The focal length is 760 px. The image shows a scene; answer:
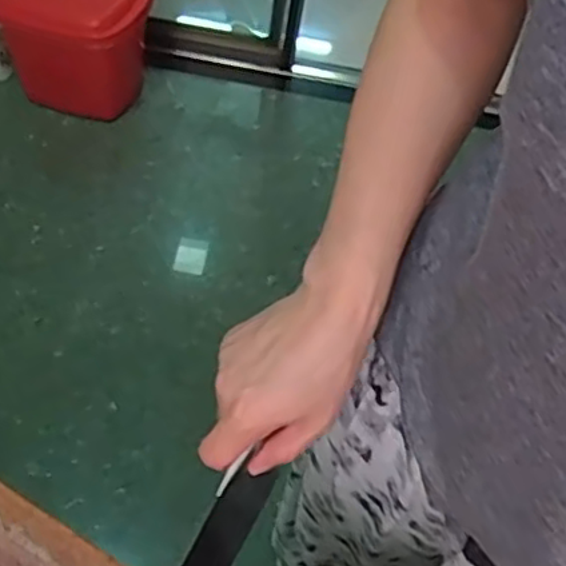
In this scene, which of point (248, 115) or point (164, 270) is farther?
point (248, 115)

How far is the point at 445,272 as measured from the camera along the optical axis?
1.404 ft

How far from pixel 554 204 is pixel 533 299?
0.05 metres

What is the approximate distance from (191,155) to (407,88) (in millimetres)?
1335

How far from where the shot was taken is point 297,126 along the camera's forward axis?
1855 millimetres

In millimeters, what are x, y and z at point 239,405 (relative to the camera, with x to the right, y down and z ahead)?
(-27, 73, 453)

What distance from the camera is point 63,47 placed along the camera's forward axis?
1524mm

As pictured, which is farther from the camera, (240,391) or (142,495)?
(142,495)

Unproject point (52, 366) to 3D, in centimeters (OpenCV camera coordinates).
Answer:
(-44.2, 16.0, 141.6)

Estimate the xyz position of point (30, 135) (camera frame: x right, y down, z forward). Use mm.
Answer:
(-581, -340, 1685)

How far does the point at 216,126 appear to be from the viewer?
6.017ft

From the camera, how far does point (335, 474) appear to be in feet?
2.15

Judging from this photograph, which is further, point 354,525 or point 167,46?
point 167,46

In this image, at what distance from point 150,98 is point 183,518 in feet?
3.29

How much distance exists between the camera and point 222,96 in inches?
75.23

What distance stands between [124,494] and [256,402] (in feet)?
3.13

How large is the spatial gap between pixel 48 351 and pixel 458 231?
1153 mm

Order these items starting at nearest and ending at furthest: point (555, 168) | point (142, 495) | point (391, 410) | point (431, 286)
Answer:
1. point (555, 168)
2. point (431, 286)
3. point (391, 410)
4. point (142, 495)

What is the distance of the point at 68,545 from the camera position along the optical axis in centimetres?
51.1

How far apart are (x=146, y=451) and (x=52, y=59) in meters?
0.84

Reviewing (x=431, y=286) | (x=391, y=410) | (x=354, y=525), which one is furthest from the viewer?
(x=354, y=525)

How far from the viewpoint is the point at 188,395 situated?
1428mm

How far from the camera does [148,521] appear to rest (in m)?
1.30
